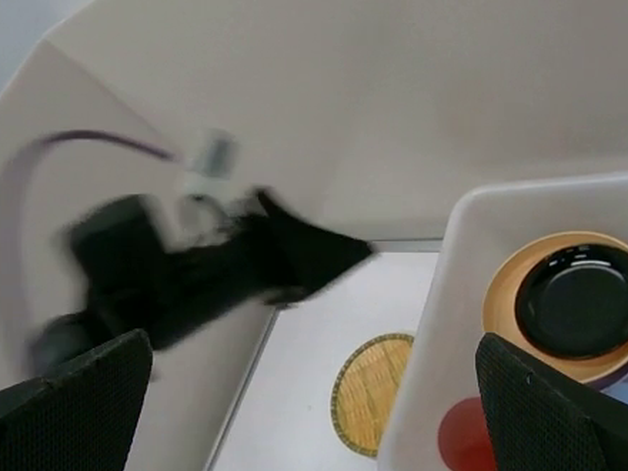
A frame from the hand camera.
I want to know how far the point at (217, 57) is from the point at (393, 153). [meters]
0.254

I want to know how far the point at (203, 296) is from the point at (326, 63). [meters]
0.340

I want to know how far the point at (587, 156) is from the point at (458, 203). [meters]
0.171

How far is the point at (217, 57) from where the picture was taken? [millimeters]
714

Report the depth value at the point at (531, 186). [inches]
26.5

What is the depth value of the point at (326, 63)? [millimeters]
647

